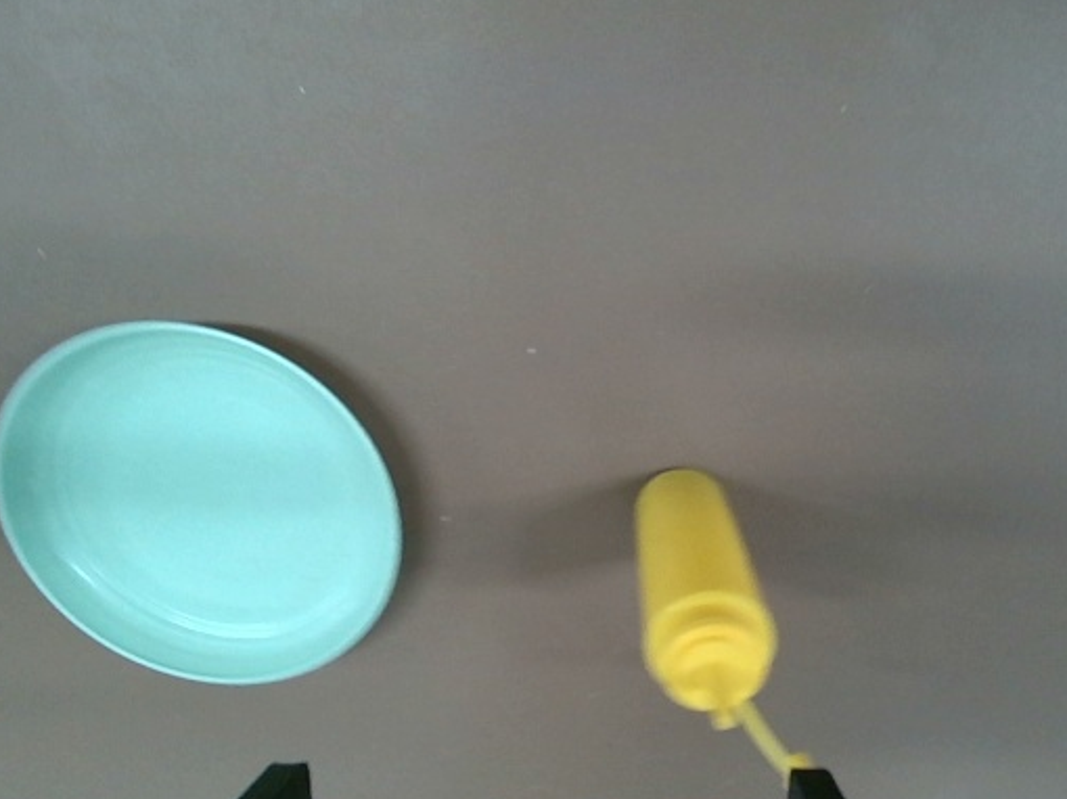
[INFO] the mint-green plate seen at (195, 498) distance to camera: 42.2 centimetres.
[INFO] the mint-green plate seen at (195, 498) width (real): 20.1 centimetres.
